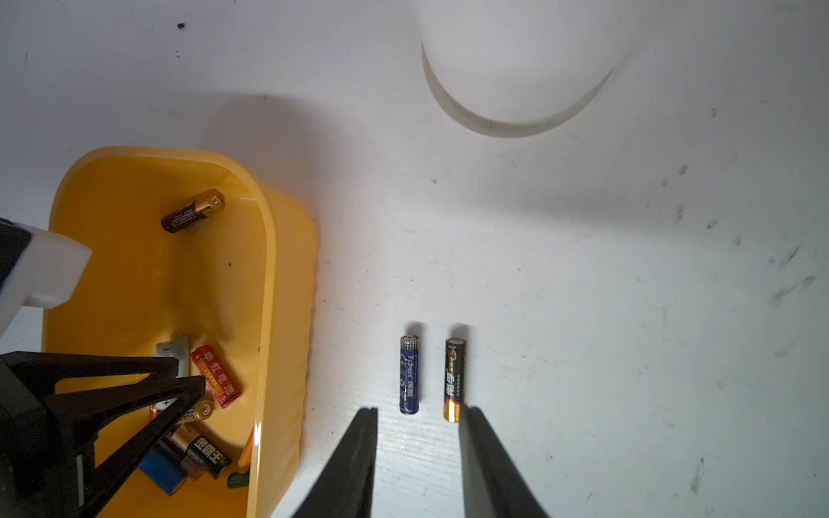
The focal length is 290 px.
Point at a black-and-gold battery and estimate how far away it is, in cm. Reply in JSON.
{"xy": [454, 379], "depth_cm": 18.9}
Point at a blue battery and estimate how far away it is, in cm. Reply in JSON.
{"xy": [409, 376], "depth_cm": 19.5}
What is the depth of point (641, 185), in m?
0.180
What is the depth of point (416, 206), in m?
0.205
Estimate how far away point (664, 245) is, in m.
0.178
